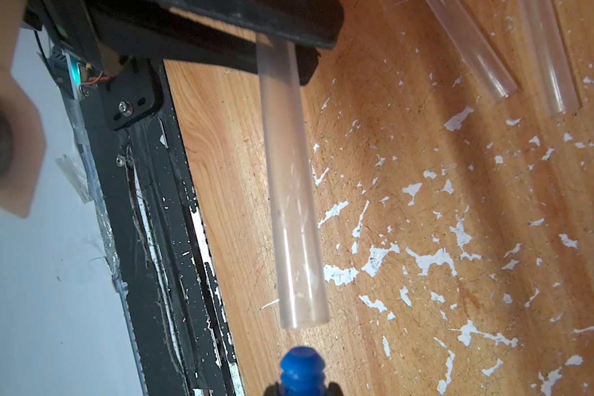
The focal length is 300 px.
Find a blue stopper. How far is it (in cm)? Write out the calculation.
Position in the image: (302, 389)
Edge pixels: (280, 393), (325, 395)
Size in the image = √((325 − 280)² + (395 − 393)²) = 45 px
Real size ≈ 1.3 cm
Depth = focal length × real size ÷ size in the image = 300 × 1.3 ÷ 45 = 8.7 cm
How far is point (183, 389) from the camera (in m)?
0.299
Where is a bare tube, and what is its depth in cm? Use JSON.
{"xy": [467, 36], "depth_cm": 20.6}
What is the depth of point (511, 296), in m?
0.203
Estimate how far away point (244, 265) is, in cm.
27.2
